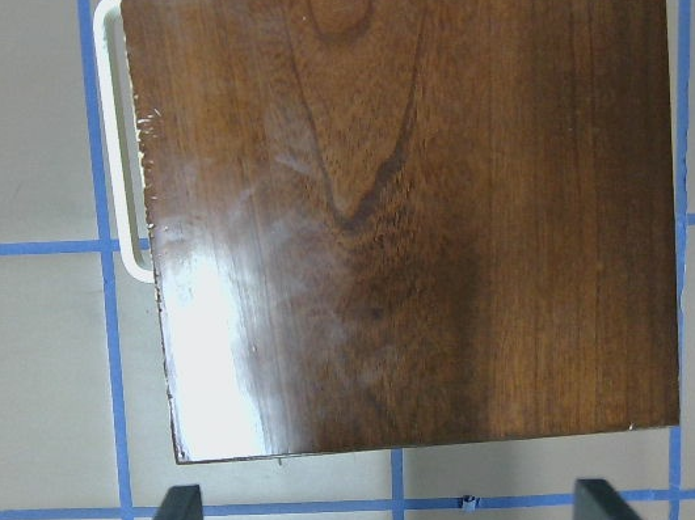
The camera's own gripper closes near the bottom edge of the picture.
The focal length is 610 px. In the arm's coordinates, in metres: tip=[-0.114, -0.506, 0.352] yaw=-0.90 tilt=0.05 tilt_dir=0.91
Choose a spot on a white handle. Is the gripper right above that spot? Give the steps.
White handle: at (106, 12)
Going straight down, the gripper lands at: (367, 374)
Offset right in the picture ~ -0.142 m
Offset up in the picture ~ 0.199 m
Picture right, in the arm's axes = (cos(yaw), sin(yaw)) = (cos(-0.90), sin(-0.90)) = (0.622, -0.783)
Picture up, in the arm's axes = (-sin(yaw), cos(yaw)) = (0.783, 0.622)
Move = offset right * picture right + offset up * picture up = -0.142 * (0.622, -0.783) + 0.199 * (0.783, 0.622) = (0.067, 0.235) m
Goal = tip + move = (-0.114, -0.506) + (0.067, 0.235) = (-0.047, -0.271) m
Distance to move = sqrt(0.067**2 + 0.235**2) = 0.244 m
Lined up (within 0.02 m)? 0.244 >= 0.02, so no
